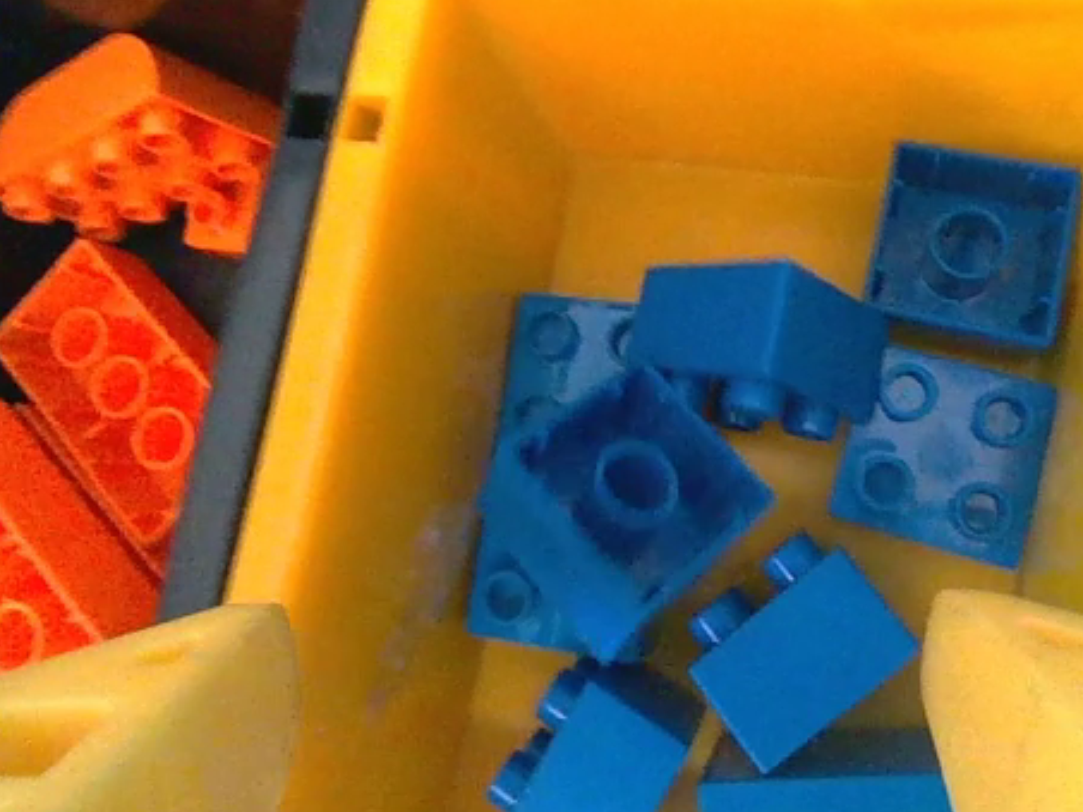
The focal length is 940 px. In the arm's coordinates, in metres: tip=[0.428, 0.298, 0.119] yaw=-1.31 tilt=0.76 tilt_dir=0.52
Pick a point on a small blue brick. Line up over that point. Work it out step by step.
Small blue brick: pixel (791, 664)
Where the gripper would land: (704, 609)
Offset right in the picture ≈ 0.014 m
Offset up in the picture ≈ -0.008 m
Picture right, in the arm's axes = (cos(yaw), sin(yaw)) = (cos(-1.31), sin(-1.31)) = (0.258, -0.966)
Picture up, in the arm's axes = (-sin(yaw), cos(yaw)) = (0.966, 0.258)
Move = offset right * picture right + offset up * picture up = 0.014 * (0.258, -0.966) + (-0.008) * (0.966, 0.258) = (-0.004, -0.016) m
Target = tip + move = (0.428, 0.298) + (-0.004, -0.016) = (0.424, 0.282) m
Length of the move = sqrt((-0.004)^2 + (-0.016)^2) = 0.016 m
Lined up before the move (within 0.02 m)? 0.016 < 0.02, so yes
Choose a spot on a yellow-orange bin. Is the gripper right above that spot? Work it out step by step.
Yellow-orange bin: pixel (593, 97)
Where the gripper would land: (704, 609)
Offset right in the picture ≈ -0.012 m
Offset up in the picture ≈ 0.086 m
Picture right, in the arm's axes = (cos(yaw), sin(yaw)) = (cos(-1.31), sin(-1.31)) = (0.258, -0.966)
Picture up, in the arm's axes = (-sin(yaw), cos(yaw)) = (0.966, 0.258)
Move = offset right * picture right + offset up * picture up = -0.012 * (0.258, -0.966) + 0.086 * (0.966, 0.258) = (0.080, 0.034) m
Target = tip + move = (0.428, 0.298) + (0.080, 0.034) = (0.508, 0.332) m
Length of the move = sqrt(0.080^2 + 0.034^2) = 0.087 m
Lined up (within 0.02 m)? 0.087 >= 0.02, so no
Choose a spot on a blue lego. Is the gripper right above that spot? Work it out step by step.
Blue lego: pixel (976, 228)
Where the gripper would land: (704, 609)
Offset right in the picture ≈ 0.051 m
Offset up in the picture ≈ 0.062 m
Picture right, in the arm's axes = (cos(yaw), sin(yaw)) = (cos(-1.31), sin(-1.31)) = (0.258, -0.966)
Picture up, in the arm's axes = (-sin(yaw), cos(yaw)) = (0.966, 0.258)
Move = offset right * picture right + offset up * picture up = 0.051 * (0.258, -0.966) + 0.062 * (0.966, 0.258) = (0.073, -0.033) m
Target = tip + move = (0.428, 0.298) + (0.073, -0.033) = (0.501, 0.265) m
Length of the move = sqrt(0.073^2 + (-0.033)^2) = 0.080 m
Lined up (within 0.02 m)? 0.080 >= 0.02, so no
